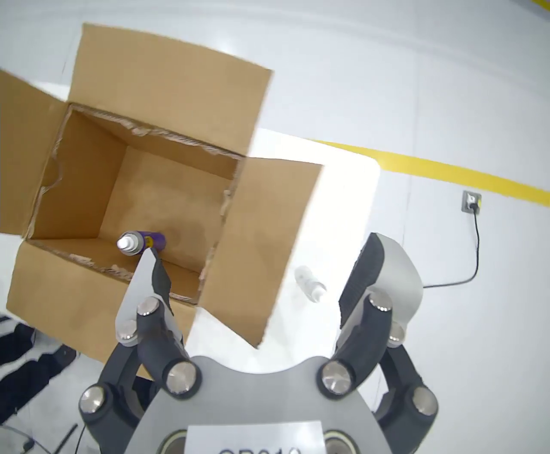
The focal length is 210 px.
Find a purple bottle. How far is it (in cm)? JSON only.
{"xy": [134, 241], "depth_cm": 36.0}
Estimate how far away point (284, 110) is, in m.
1.096
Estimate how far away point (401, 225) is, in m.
1.101
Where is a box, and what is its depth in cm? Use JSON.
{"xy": [149, 177], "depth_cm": 46.3}
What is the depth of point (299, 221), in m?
0.248
